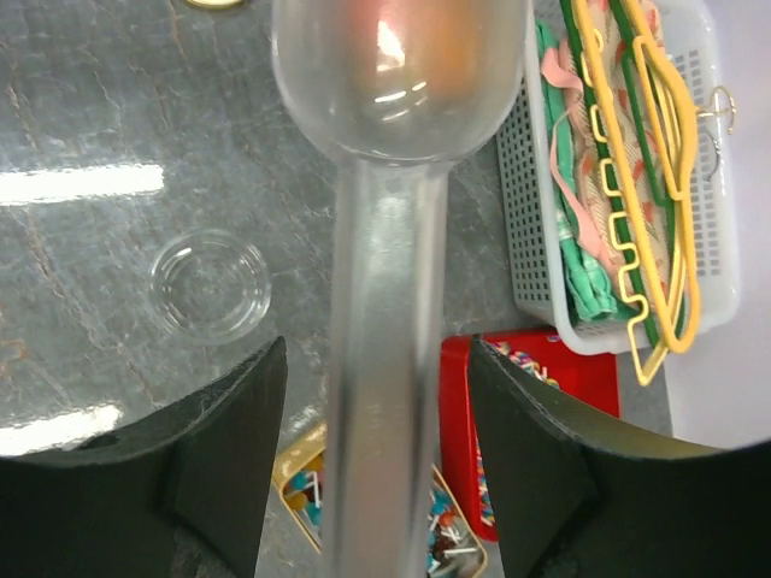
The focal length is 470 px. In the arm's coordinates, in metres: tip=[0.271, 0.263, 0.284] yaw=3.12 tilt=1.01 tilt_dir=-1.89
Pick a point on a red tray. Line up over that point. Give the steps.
Red tray: pixel (587, 378)
Going straight down, the gripper lands at: (244, 337)
Offset right in the picture ≈ 0.367 m
Offset up in the picture ≈ -0.050 m
Picture right, in the arm's axes = (cos(yaw), sin(yaw)) = (cos(3.12), sin(3.12)) = (-1.000, 0.022)
Picture up, in the arm's axes = (-sin(yaw), cos(yaw)) = (-0.022, -1.000)
Move = offset right · picture right + offset up · picture up = 0.367 · (-1.000, 0.022) + (-0.050) · (-0.022, -1.000) = (-0.366, 0.058) m
New position = tip + move = (0.271, 0.263) + (-0.366, 0.058) = (-0.095, 0.321) m
Distance to move = √((-0.366)² + 0.058²) = 0.371 m
Lined up already (within 0.02 m)? 0.371 ≥ 0.02, so no
